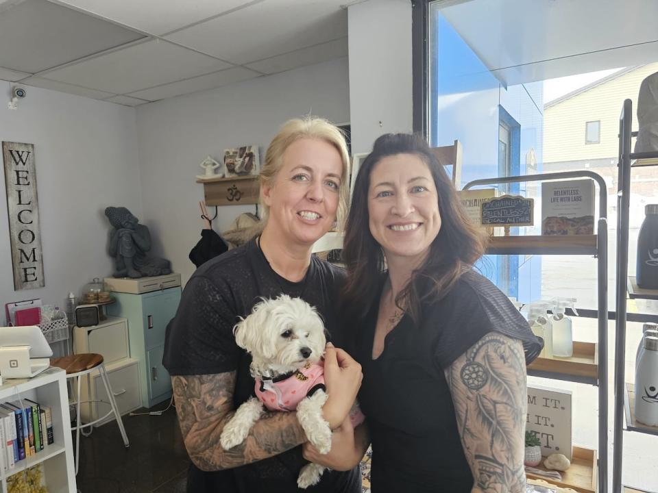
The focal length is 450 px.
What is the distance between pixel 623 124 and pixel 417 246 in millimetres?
956

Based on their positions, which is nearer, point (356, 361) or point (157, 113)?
point (356, 361)

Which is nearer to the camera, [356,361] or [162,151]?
[356,361]

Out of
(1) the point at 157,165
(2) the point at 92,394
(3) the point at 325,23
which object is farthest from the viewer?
(1) the point at 157,165

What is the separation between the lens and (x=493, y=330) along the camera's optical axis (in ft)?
2.83

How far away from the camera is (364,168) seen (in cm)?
115

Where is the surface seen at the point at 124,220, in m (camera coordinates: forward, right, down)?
(4.12, -1.88, -0.24)

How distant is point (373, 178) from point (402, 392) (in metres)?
0.51

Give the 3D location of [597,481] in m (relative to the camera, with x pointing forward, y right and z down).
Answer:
(1.69, 1.01, 0.89)

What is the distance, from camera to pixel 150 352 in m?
4.02

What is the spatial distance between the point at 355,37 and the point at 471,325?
1.96 m

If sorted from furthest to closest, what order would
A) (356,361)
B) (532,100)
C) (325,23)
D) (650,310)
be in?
(325,23) > (532,100) > (650,310) > (356,361)

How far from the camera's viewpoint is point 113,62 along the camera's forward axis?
3.07 m

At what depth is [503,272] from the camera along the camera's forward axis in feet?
7.13

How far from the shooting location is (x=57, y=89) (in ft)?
12.2

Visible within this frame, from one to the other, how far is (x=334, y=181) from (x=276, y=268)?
26 centimetres

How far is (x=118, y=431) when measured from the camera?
3.62 m

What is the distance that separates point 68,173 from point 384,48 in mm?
3025

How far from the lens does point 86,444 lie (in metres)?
3.43

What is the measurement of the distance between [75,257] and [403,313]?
375 centimetres

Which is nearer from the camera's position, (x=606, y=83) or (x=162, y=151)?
(x=606, y=83)

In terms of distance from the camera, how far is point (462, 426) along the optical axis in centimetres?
90

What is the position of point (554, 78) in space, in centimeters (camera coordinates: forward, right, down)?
(202, 102, -76)
